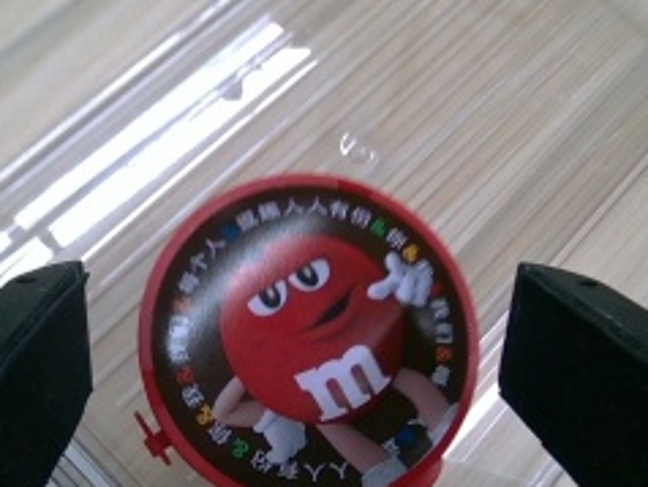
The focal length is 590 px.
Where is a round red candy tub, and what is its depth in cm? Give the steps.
Pixel: (306, 346)
Opposite edges: (140, 344), (475, 344)
Size in pixels = 475 - 140 = 335 px
True size: about 5.2 cm
Distance from the camera = focal length * true size / size in pixels = 590 * 5.2 / 335 = 9.2 cm
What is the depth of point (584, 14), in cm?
23.0
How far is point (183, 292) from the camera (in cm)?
9.3
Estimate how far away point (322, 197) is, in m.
0.104
